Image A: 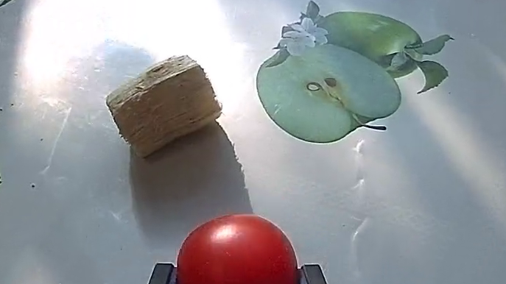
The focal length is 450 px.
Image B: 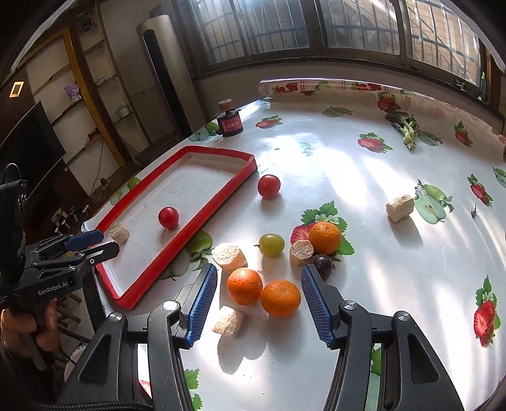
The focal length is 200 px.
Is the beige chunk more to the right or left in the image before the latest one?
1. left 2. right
1.
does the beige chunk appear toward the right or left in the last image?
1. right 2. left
1.
